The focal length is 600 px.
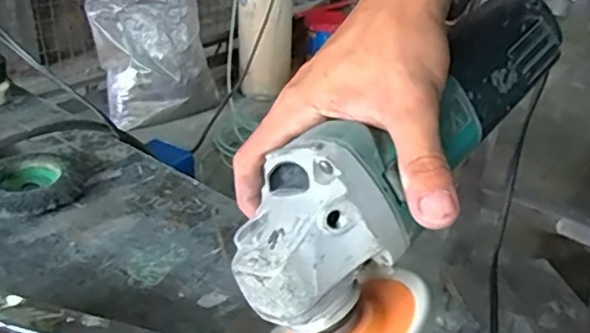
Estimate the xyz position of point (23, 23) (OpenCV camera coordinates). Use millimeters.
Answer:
(-1103, -582, 2408)

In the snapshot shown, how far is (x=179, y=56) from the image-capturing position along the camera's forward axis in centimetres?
230.5

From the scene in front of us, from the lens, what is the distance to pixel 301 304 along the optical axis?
0.874ft

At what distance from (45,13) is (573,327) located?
6.609ft

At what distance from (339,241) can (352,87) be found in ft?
0.253

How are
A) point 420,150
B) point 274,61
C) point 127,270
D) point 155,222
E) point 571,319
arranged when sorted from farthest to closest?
point 274,61 → point 571,319 → point 155,222 → point 127,270 → point 420,150

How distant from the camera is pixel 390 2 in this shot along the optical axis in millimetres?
300

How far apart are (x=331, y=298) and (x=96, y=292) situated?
7.94 inches

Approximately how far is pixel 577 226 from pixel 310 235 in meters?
1.267

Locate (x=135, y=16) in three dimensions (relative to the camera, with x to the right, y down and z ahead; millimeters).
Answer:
(-583, -547, 2179)

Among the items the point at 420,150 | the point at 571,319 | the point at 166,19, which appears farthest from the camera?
the point at 166,19

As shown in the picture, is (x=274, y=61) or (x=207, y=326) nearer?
(x=207, y=326)

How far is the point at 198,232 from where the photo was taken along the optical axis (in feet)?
1.536

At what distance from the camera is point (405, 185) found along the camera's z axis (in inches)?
10.99

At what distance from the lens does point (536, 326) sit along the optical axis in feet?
3.938

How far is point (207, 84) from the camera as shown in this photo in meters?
2.481

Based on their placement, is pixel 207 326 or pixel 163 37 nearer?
pixel 207 326

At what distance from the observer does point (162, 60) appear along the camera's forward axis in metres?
2.252

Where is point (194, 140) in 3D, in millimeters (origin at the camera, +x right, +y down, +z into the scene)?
(-398, -101, 2354)

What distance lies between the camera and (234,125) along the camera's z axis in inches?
86.63

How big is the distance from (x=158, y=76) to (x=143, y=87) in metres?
0.071

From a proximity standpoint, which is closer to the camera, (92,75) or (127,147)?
(127,147)

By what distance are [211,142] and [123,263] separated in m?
1.648
